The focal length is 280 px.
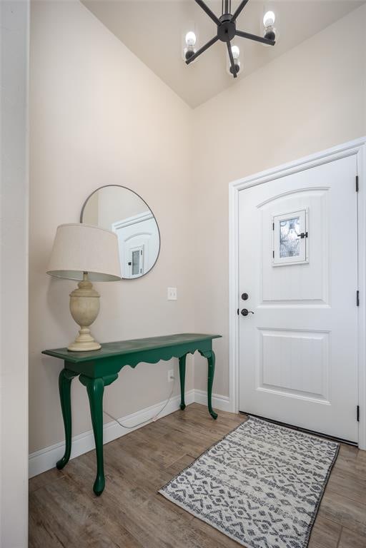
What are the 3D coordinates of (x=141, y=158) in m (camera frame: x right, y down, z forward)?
(-0.35, -0.95, 2.28)

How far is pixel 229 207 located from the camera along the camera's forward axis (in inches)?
98.7

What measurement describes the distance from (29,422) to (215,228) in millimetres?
2020

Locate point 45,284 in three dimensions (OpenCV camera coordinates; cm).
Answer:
(-80, 6, 161)

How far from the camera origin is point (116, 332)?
1989 mm

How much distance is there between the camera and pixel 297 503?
4.24ft

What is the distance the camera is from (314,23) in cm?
203

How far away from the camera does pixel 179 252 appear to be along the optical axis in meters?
2.63

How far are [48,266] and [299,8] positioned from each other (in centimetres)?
242

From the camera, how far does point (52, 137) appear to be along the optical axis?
1702 mm

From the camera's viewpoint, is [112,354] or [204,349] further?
[204,349]

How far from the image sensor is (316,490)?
138cm

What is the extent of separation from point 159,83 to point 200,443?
9.72ft

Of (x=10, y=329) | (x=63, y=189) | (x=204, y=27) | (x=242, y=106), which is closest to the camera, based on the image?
(x=10, y=329)

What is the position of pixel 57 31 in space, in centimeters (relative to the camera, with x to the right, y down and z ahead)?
(-80, -155, 176)

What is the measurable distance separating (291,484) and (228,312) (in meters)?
1.29

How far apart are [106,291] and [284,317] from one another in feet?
4.50

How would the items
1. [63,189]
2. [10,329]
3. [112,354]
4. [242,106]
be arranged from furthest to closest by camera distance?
[242,106]
[63,189]
[112,354]
[10,329]

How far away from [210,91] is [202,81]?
0.49ft

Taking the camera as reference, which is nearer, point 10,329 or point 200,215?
point 10,329

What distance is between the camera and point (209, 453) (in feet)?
5.64

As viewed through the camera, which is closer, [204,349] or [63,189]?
[63,189]

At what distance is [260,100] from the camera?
239 centimetres
